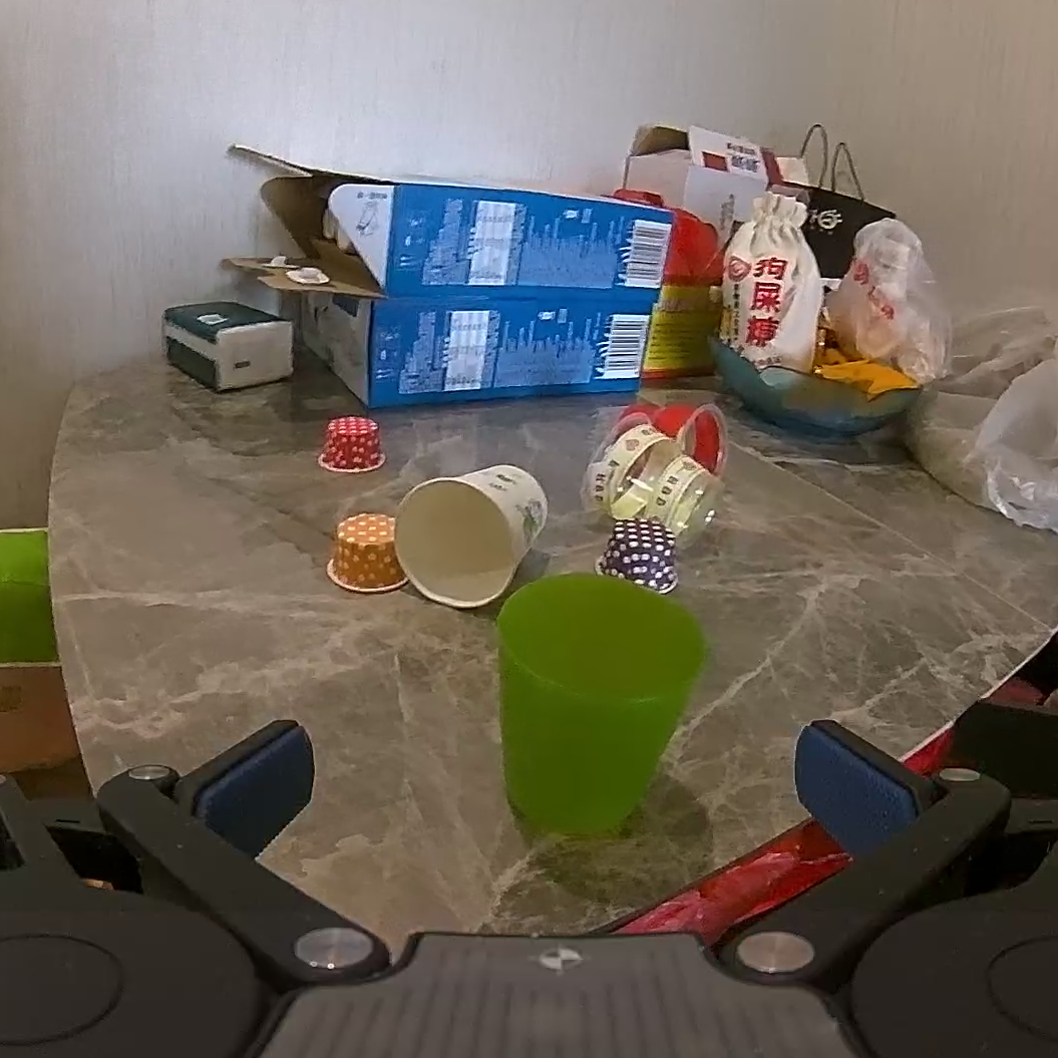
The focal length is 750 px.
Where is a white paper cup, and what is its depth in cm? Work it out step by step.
Position in the image: (473, 533)
Endpoints: (460, 476), (488, 605)
Apparent span = √((488 - 460)² + (605 - 476)²) = 132 px
Actual span ≈ 7.0 cm
Distance = focal length × actual span / apparent span = 750 × 7.0 / 132 = 39.8 cm
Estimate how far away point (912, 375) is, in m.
0.705
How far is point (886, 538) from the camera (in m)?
0.557
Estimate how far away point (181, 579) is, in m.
0.391
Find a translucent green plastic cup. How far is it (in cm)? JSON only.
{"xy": [599, 703], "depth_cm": 23.2}
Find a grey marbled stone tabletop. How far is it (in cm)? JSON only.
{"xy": [203, 608], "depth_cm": 37.3}
